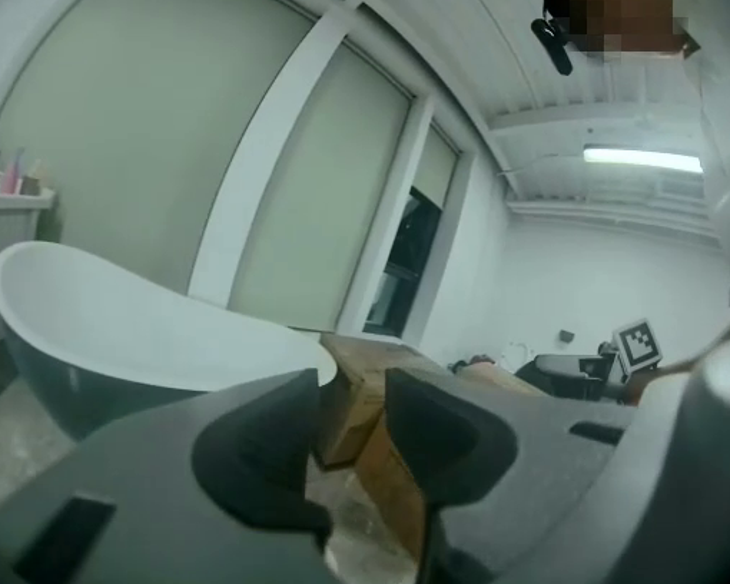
Which would the camera see as farther away: point (x=420, y=183) or point (x=526, y=318)?
(A) point (x=526, y=318)
(B) point (x=420, y=183)
Answer:
(A)
Which would the camera see as farther away: point (x=392, y=332) or point (x=244, y=284)?
(A) point (x=244, y=284)
(B) point (x=392, y=332)
Answer:
(B)
Which would the camera see as farther away: point (x=405, y=271) or point (x=546, y=248)?
(A) point (x=546, y=248)
(B) point (x=405, y=271)
Answer:
(A)
how far away is point (x=218, y=226) from the camera in this shot
(A) 2.0 feet
(B) 2.8 feet
Answer:
(B)
How far apart, point to point, are point (x=244, y=284) and point (x=218, y=226)?
(A) 0.7 feet
(B) 1.2 feet
Answer:
(B)
